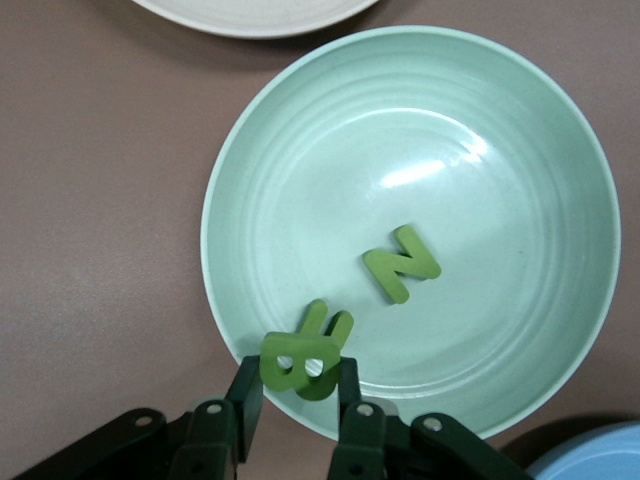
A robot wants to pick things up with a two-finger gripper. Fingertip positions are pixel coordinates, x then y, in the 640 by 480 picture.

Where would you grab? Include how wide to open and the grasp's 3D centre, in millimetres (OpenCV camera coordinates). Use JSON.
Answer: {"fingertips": [[358, 293], [439, 233]], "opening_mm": 52, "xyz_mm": [39, 10, 200]}

